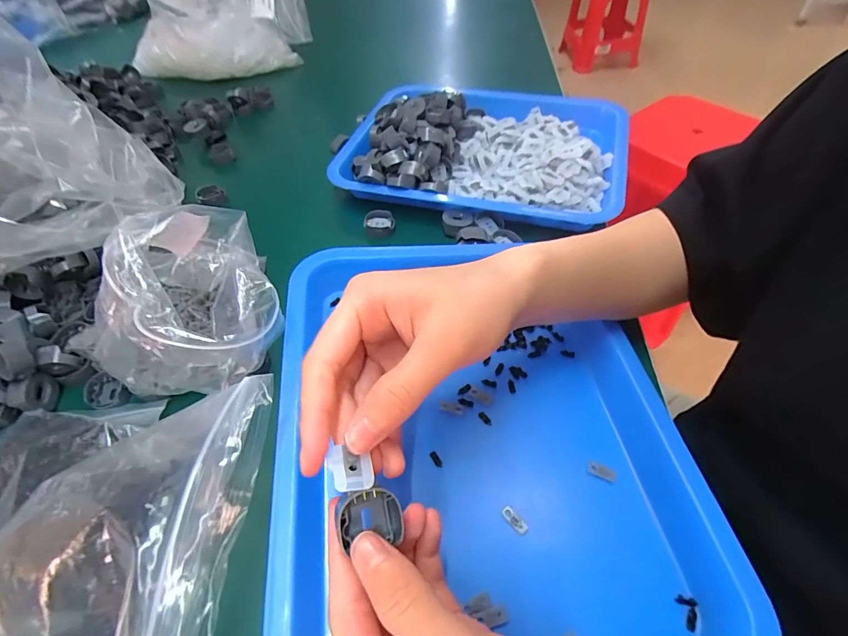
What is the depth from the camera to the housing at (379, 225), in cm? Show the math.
Opposite edges: (363, 223), (395, 223)
Actual size across the line of sight ≈ 3.0 cm
Apparent size = 395 - 363 = 32 px
Focal length ≈ 430 px
Depth = focal length * actual size / apparent size = 430 * 3.0 / 32 = 40.3 cm
